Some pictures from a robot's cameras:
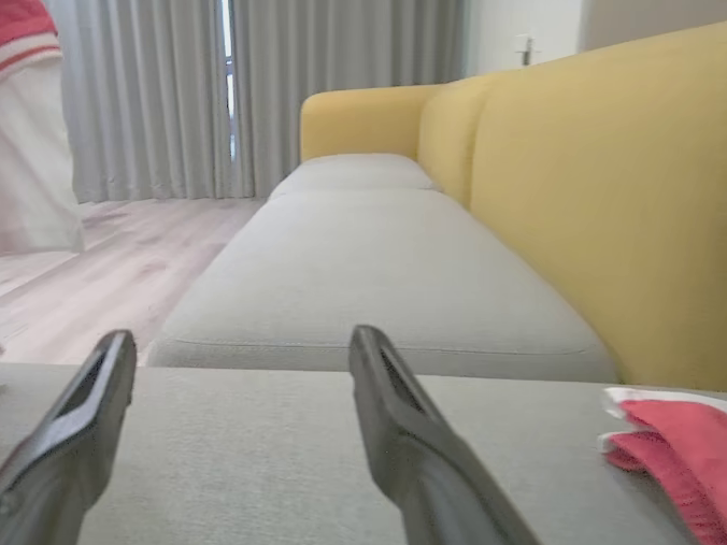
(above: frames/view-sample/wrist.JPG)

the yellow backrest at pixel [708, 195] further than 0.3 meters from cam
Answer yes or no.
yes
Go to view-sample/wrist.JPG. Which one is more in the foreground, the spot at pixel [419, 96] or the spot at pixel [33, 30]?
the spot at pixel [33, 30]
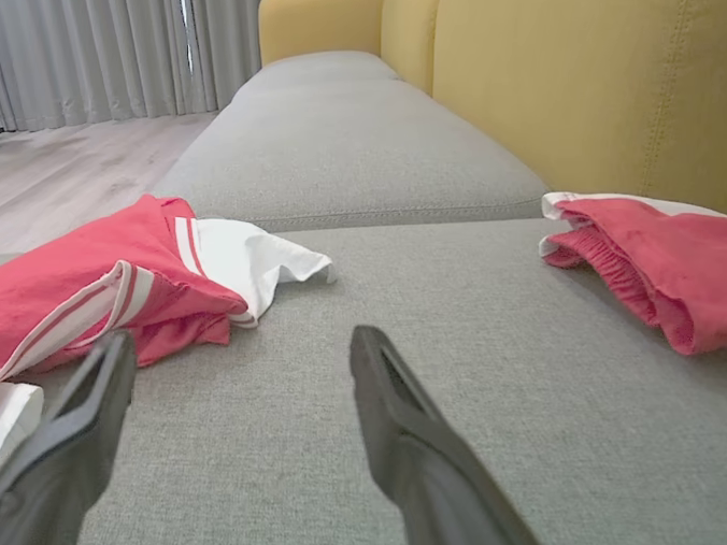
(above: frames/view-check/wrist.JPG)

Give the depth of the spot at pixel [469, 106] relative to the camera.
1.21 meters
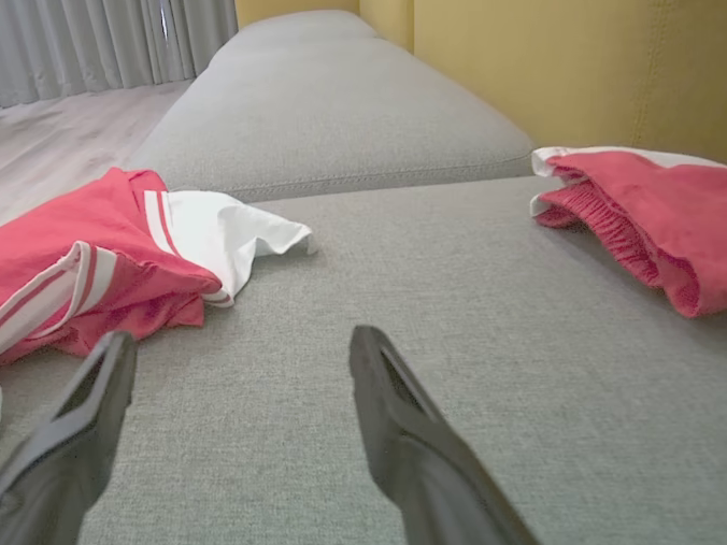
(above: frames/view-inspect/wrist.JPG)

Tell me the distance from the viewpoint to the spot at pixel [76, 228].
0.28 meters
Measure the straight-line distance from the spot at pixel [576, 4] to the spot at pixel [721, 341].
0.52 meters
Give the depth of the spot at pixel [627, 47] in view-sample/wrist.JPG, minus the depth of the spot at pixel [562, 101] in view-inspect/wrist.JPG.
0.20 meters
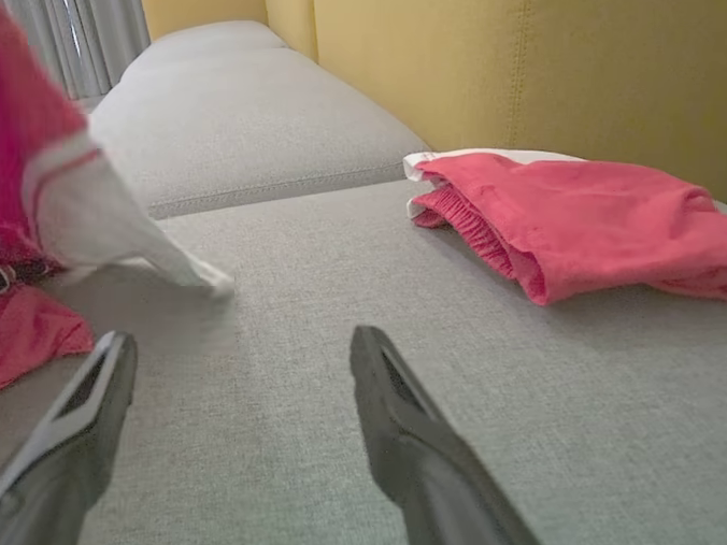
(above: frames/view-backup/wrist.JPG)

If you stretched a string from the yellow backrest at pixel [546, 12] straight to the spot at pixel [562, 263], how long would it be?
0.40 meters
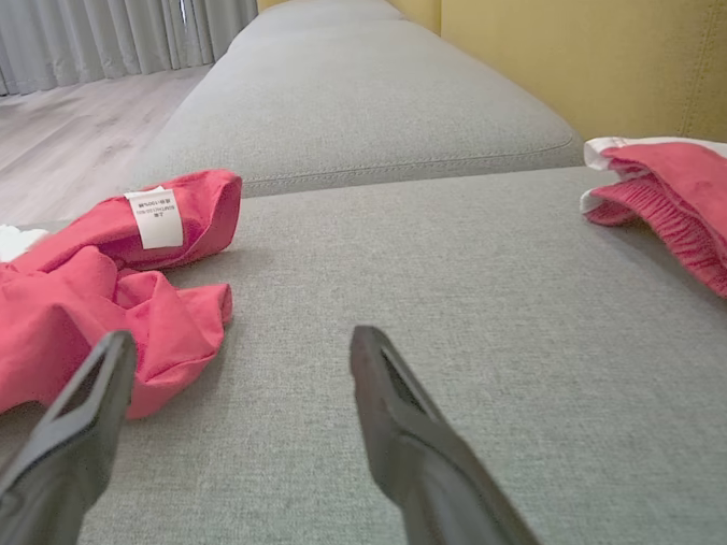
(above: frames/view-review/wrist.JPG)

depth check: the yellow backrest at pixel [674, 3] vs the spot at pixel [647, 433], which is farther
the yellow backrest at pixel [674, 3]
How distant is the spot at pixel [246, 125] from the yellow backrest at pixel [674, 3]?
0.45 meters
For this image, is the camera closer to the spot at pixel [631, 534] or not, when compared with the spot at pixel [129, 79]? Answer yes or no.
yes
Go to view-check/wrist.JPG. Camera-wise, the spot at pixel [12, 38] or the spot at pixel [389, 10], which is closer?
the spot at pixel [389, 10]
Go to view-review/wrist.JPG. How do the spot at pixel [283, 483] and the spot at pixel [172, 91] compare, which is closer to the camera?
the spot at pixel [283, 483]
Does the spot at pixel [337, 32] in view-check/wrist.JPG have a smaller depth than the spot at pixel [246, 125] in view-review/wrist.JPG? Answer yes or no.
no
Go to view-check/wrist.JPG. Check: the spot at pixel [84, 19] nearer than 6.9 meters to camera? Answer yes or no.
yes
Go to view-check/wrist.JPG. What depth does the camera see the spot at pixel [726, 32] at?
0.57 meters
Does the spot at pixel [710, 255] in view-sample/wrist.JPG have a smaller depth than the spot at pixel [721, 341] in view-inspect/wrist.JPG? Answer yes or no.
no
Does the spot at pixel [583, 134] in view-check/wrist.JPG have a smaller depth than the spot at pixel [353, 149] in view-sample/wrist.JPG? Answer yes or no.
yes
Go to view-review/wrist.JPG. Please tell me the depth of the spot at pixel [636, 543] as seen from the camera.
0.18 meters
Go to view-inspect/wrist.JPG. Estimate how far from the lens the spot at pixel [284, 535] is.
0.18 meters
